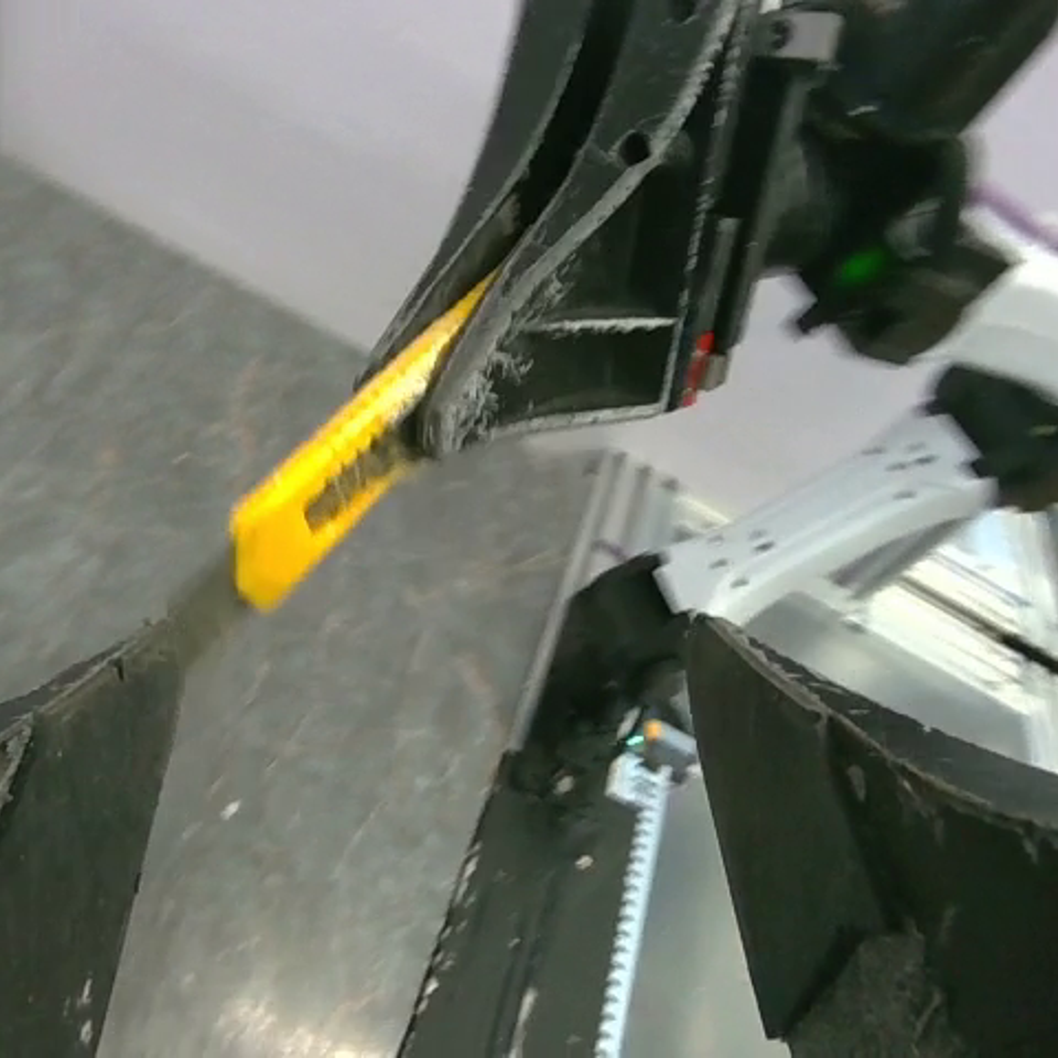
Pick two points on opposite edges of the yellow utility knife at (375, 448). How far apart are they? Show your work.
True size ≈ 1.8 cm
Edges: (339, 412), (402, 474)
Size in the image = √((402 − 339)² + (474 − 412)²) = 88 px
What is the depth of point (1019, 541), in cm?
109.1
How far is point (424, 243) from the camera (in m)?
0.804
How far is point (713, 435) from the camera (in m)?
0.855
